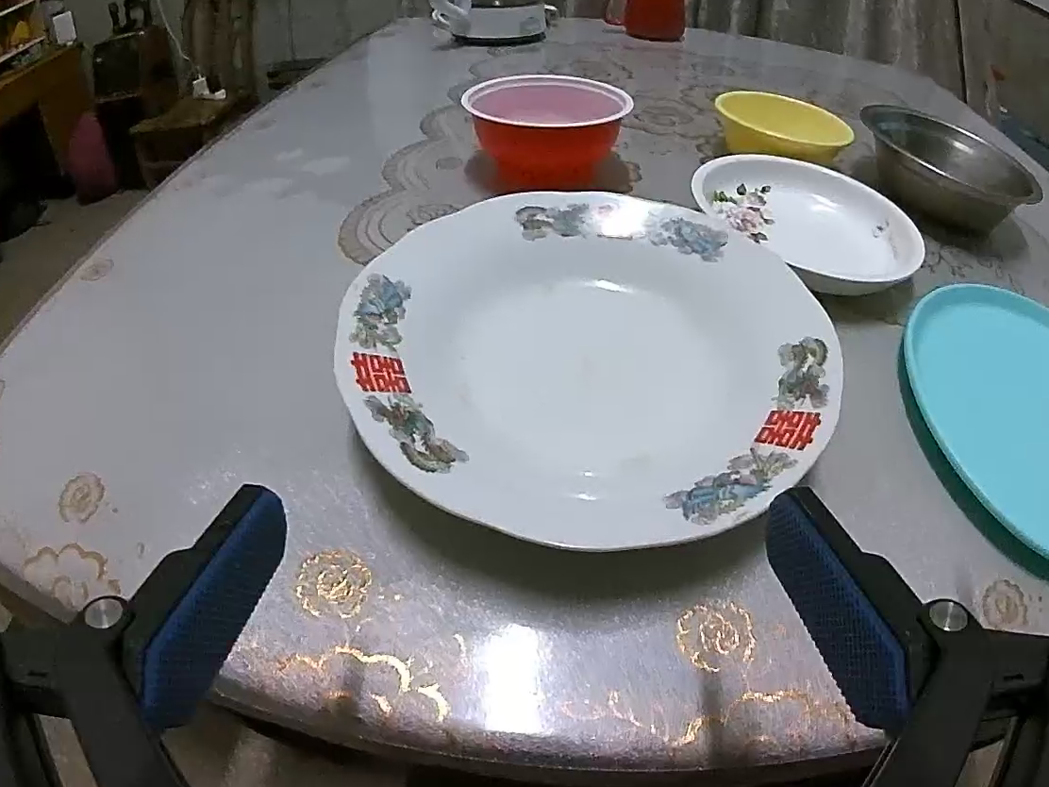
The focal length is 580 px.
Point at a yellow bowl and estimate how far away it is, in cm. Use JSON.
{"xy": [776, 116], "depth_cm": 45.8}
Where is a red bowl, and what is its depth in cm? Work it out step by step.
Location: (546, 128)
Opposite edges: (475, 131), (618, 131)
Apparent size = 618 - 475 = 143 px
Real size ~ 9.4 cm
Distance from the camera = focal length * real size / apparent size = 580 * 9.4 / 143 = 38.1 cm
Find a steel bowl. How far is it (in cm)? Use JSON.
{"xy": [976, 197], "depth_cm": 32.5}
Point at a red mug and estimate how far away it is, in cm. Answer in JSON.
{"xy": [657, 1], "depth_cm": 73.1}
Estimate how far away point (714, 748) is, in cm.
12.9
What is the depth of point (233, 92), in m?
2.049
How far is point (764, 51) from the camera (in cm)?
76.1
